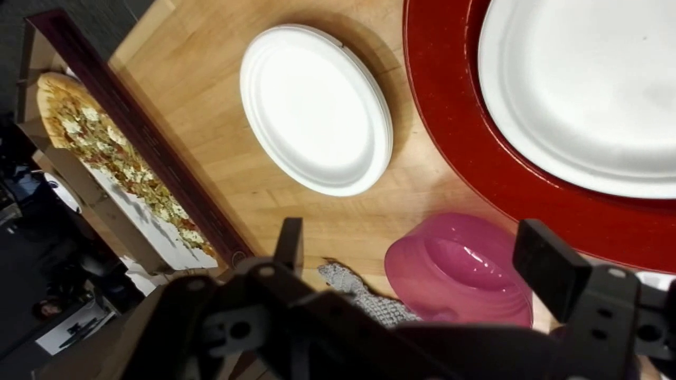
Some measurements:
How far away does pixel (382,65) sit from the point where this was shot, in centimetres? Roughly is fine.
That's 27 centimetres.
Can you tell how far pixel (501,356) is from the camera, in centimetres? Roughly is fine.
Approximately 8 centimetres.
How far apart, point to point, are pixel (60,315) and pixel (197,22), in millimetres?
4502 millimetres
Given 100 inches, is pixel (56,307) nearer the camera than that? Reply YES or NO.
NO
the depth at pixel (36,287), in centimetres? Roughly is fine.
The camera is 381 centimetres from pixel (36,287).
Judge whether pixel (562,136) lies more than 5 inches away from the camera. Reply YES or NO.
YES
